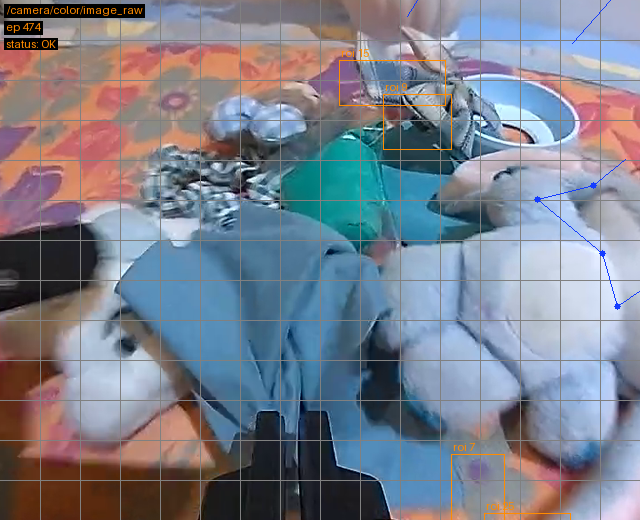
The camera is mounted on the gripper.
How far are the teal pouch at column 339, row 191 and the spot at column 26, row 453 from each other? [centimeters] Approximately 13.7 cm.
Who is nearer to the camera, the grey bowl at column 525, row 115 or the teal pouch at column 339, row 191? The teal pouch.
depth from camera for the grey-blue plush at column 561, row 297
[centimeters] Approximately 13.6 cm.
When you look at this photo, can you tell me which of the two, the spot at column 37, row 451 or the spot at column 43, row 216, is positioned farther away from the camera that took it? The spot at column 43, row 216.
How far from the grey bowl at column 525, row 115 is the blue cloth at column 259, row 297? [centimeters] Approximately 19.0 cm.
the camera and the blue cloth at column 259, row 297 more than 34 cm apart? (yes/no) No.
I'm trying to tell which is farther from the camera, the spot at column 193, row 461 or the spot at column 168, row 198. The spot at column 168, row 198.
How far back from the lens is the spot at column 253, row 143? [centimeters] Approximately 22.3 cm.
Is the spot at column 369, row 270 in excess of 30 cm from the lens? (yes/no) No.
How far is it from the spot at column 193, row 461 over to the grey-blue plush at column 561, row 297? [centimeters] Approximately 11.4 cm.
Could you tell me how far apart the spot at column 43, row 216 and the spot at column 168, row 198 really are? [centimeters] Approximately 7.1 cm.
